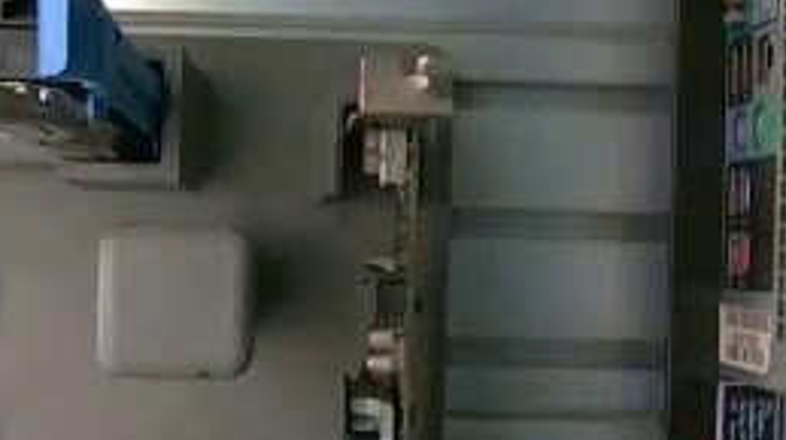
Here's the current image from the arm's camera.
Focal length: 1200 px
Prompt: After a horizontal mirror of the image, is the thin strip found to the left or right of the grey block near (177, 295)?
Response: left

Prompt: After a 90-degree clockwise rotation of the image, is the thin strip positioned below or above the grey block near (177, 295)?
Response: below

